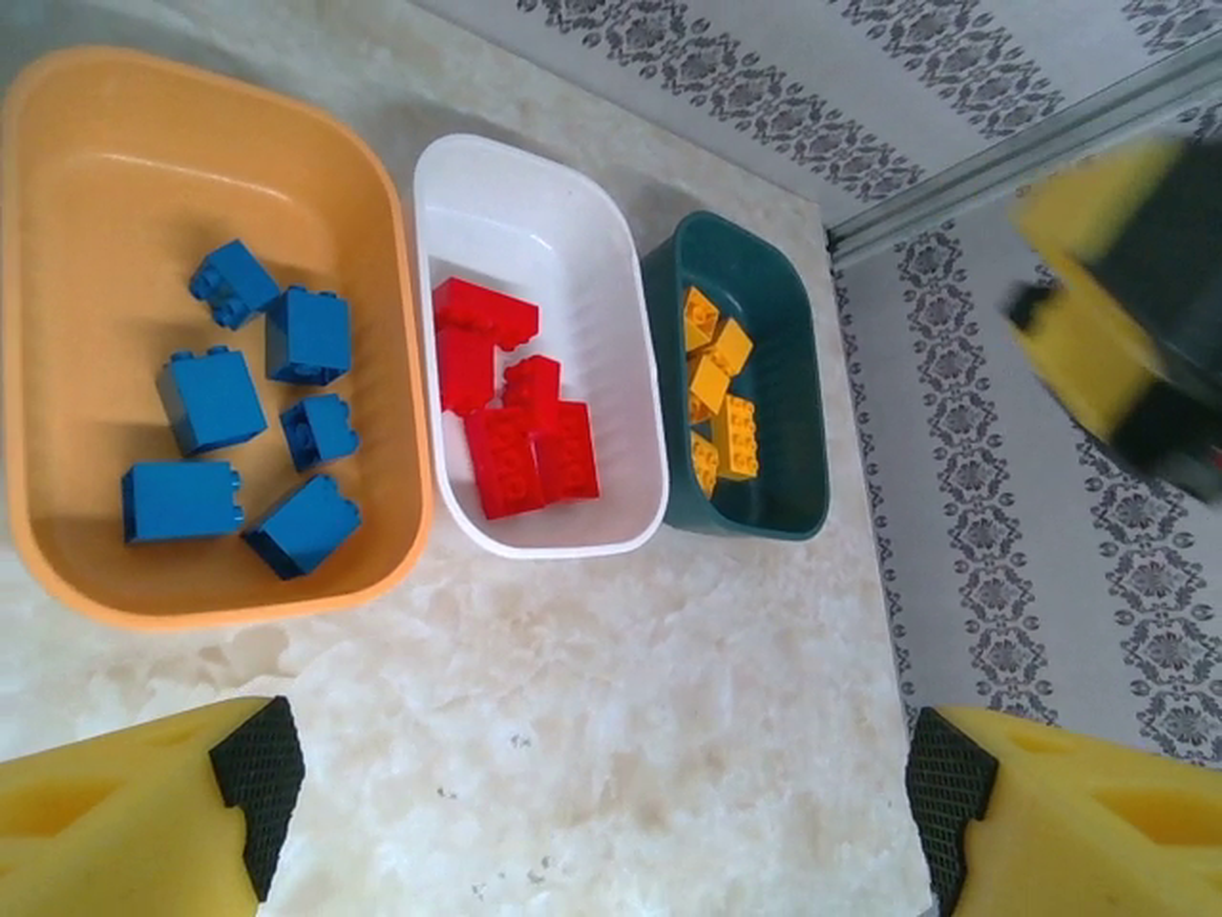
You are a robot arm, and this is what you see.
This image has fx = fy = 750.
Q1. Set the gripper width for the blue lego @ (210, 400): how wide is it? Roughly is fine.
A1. Approximately 4 centimeters.

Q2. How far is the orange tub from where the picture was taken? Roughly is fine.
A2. 36 centimeters.

